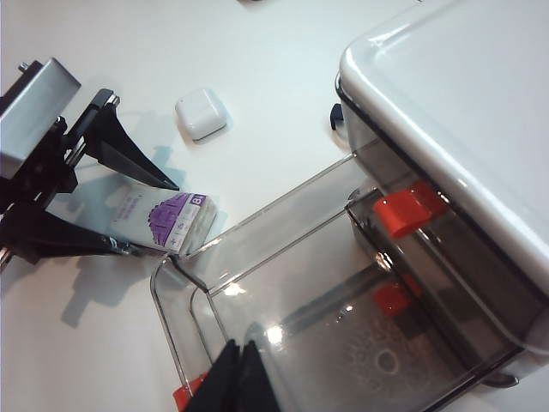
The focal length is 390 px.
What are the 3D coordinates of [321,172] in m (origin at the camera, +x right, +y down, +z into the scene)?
(0.036, -0.027, 0.334)

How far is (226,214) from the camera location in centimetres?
33.6

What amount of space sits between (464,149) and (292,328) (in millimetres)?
184

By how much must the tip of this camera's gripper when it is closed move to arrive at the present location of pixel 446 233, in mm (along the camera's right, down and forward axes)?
(71, -26, 49)

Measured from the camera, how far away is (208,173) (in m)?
0.365

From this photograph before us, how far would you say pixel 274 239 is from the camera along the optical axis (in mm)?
312

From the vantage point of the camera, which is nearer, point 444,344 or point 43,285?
point 444,344

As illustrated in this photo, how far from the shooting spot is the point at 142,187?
1.133 feet

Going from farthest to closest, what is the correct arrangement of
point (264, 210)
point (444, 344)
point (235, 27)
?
point (235, 27)
point (264, 210)
point (444, 344)

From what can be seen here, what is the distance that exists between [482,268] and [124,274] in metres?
0.282

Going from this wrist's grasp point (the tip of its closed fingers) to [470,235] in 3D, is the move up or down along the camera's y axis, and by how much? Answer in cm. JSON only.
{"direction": "up", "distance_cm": 2.7}

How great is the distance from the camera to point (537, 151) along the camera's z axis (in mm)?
123

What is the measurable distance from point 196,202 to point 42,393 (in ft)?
0.599

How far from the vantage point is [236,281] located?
301mm

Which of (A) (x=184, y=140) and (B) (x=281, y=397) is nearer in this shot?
(B) (x=281, y=397)

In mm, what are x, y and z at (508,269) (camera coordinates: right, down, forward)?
(68, 19, 116)

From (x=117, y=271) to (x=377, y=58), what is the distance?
0.274 m

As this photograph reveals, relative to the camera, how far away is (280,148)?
360 mm

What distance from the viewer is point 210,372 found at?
8.6 cm

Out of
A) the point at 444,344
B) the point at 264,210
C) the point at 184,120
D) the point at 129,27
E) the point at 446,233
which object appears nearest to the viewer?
the point at 446,233

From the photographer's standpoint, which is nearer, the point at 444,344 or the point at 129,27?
the point at 444,344

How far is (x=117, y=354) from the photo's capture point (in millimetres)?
293

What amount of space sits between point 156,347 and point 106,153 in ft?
0.510

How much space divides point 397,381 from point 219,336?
124mm

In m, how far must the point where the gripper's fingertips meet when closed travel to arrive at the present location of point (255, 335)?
0.189

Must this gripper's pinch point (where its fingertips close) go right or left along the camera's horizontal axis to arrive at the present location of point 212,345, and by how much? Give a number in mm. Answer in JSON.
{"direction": "left", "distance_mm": 39}

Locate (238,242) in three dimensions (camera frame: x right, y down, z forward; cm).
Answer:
(-3.4, 3.1, 31.8)
